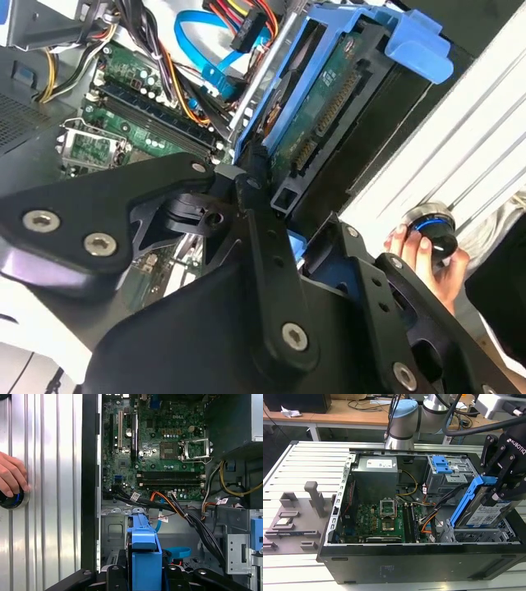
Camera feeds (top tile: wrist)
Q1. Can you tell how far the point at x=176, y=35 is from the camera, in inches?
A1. approximately 7.8 inches

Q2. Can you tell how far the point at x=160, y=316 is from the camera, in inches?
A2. approximately 2.5 inches

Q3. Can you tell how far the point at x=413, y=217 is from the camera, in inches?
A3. approximately 17.6 inches

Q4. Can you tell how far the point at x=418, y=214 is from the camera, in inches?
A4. approximately 17.5 inches

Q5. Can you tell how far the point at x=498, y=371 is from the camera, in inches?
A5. approximately 3.3 inches

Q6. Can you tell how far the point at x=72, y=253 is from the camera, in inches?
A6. approximately 2.4 inches

